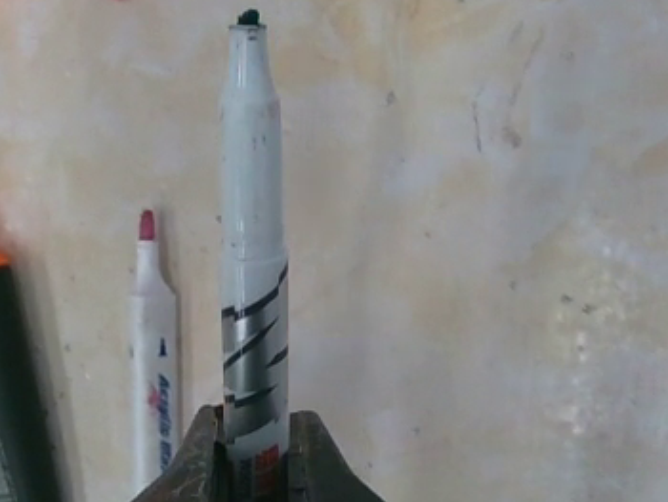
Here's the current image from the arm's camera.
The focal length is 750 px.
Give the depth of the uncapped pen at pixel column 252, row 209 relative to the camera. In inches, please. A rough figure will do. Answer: Approximately 4 in.
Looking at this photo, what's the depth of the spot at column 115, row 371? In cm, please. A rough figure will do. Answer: The depth is 19 cm.
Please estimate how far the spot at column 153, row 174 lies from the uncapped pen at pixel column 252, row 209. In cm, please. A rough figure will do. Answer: Estimated: 10 cm.
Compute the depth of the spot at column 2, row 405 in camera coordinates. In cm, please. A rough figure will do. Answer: Around 18 cm.
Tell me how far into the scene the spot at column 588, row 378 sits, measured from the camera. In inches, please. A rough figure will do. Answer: The depth is 7 in.
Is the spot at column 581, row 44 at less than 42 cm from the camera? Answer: yep
